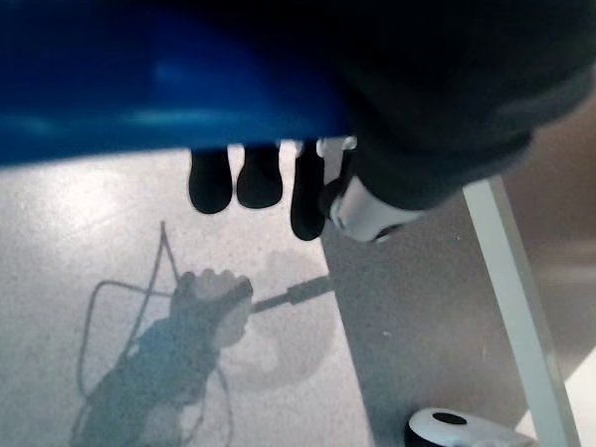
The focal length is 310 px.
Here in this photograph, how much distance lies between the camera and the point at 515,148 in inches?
2.57

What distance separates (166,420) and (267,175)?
11.66 inches

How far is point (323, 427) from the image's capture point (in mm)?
364

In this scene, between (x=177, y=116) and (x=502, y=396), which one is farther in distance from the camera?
(x=502, y=396)

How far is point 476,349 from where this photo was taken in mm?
500

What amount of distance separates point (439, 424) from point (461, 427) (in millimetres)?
25

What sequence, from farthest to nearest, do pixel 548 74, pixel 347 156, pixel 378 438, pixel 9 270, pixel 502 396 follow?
pixel 502 396
pixel 378 438
pixel 9 270
pixel 347 156
pixel 548 74

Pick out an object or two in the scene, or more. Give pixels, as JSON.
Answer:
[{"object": "white bed-frame leg", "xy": [512, 285]}, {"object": "blue handle", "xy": [155, 85]}, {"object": "caster wheel", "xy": [463, 438]}]

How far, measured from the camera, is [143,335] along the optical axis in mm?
315

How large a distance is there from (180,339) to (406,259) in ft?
1.135

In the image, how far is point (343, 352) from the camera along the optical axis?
401 millimetres

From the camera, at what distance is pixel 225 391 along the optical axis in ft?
1.082

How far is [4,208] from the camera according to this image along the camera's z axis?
30.0 cm

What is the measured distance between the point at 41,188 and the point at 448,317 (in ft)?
1.841

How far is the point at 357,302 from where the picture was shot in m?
0.431

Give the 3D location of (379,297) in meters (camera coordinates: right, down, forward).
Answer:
(0.118, 0.107, 0.449)

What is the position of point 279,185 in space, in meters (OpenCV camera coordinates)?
(-0.009, -0.017, 0.142)

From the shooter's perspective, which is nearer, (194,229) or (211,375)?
(211,375)
